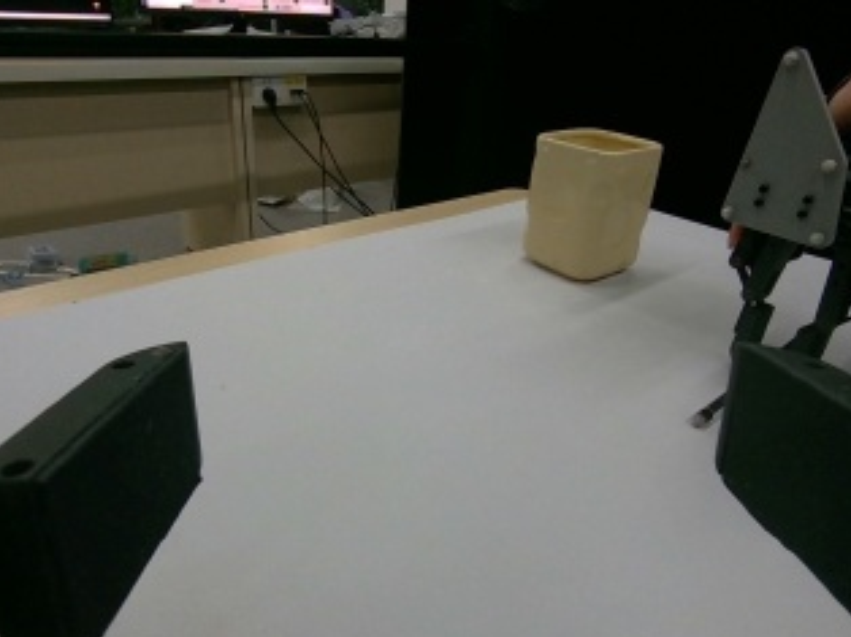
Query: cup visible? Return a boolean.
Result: true
